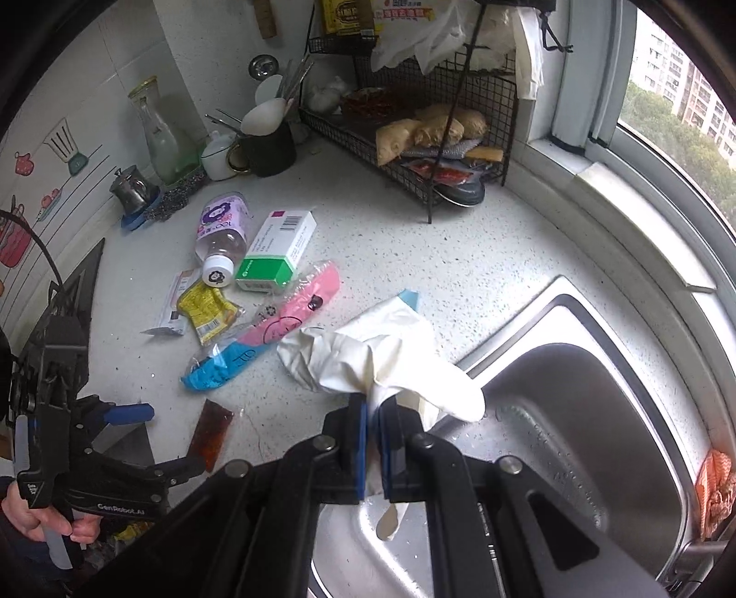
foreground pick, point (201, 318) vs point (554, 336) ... point (554, 336)
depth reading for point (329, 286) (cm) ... 25.8
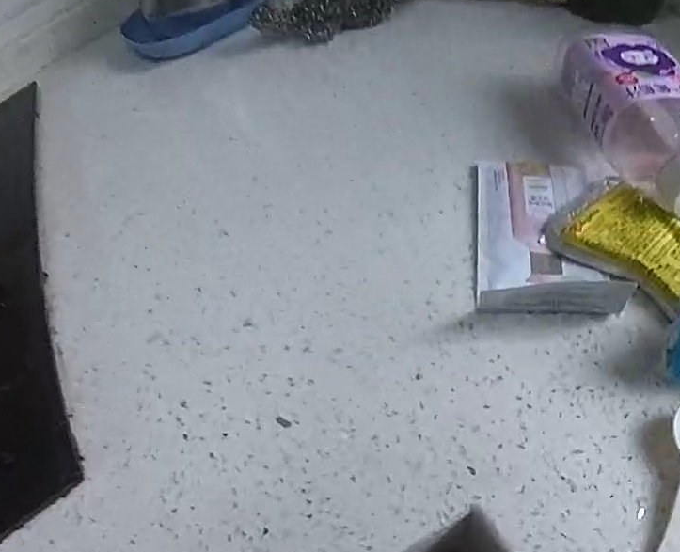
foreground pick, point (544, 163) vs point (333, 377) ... point (333, 377)
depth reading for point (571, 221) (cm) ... 25.5
